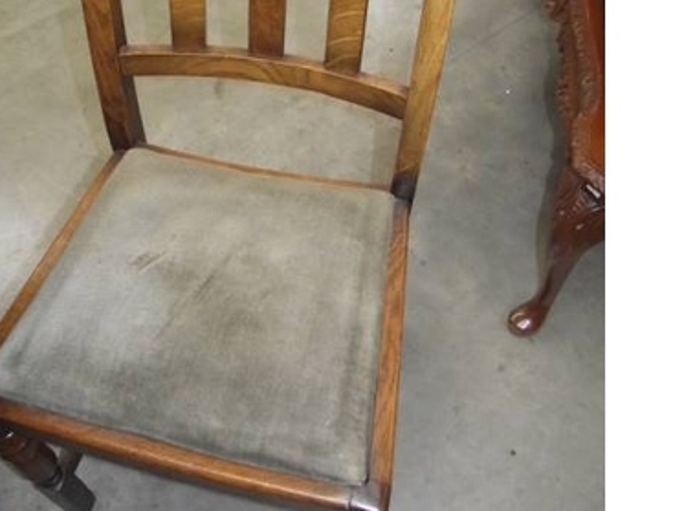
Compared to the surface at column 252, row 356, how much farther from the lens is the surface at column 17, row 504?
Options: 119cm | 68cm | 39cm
39cm
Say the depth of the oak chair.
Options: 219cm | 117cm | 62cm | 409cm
117cm
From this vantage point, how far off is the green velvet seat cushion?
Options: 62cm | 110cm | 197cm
110cm
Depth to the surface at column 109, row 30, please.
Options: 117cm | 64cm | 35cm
117cm
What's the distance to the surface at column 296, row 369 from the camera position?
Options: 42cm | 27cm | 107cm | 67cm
107cm
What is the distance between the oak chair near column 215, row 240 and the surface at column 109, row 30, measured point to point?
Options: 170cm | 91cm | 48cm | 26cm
26cm
